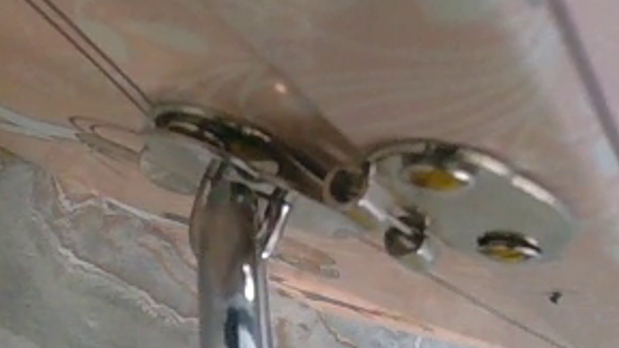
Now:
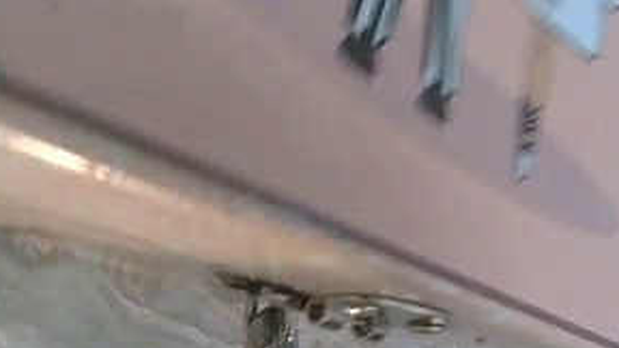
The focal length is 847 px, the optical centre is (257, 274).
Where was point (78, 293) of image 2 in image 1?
[0, 232]
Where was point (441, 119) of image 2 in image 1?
moved
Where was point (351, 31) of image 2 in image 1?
moved
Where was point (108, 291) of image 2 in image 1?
[40, 233]
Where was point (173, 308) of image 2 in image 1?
[119, 264]
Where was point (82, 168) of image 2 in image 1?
moved
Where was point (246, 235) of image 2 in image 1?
moved
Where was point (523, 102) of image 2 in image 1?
moved
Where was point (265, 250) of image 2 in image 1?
moved
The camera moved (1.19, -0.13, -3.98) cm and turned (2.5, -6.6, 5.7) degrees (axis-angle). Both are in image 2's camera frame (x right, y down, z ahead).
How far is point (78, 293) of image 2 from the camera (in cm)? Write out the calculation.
Match in image 1: (0, 232)
Lens distortion: small
Corrected for the turn = (0, 232) rotated by (-2.5, 6.6, -5.7) degrees = (102, 290)
Parallax in x = 102 - 78 = 24 px
Pixels from centre = 102 - 257 = -155 px
Depth = (focal length * move right - pixels from centre * move ahead) / parallax = (847 * 1.19 - (-155) * (-3.98)) / 24 = (1007.93 - 616.9) / 24 = 391.03 / 24 = 16.3 cm
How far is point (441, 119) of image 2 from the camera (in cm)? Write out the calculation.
Match in image 1: it moved, so can't triangulate
Depth by eye ~ 9.6 cm
